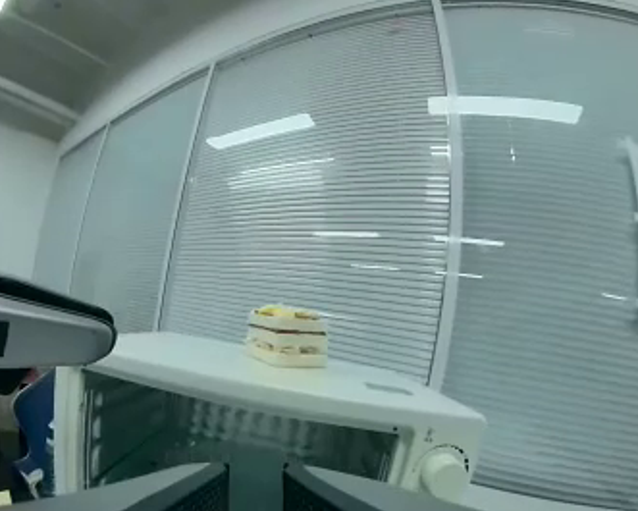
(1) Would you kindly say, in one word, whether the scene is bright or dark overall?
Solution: Bright
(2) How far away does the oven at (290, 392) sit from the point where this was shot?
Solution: 8.4 inches
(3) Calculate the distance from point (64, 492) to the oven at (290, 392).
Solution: 11.1 inches
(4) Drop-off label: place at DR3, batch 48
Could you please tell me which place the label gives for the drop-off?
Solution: DR3
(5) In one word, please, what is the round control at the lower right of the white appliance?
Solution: Knob
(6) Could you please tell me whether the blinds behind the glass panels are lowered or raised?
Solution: The blinds are lowered.
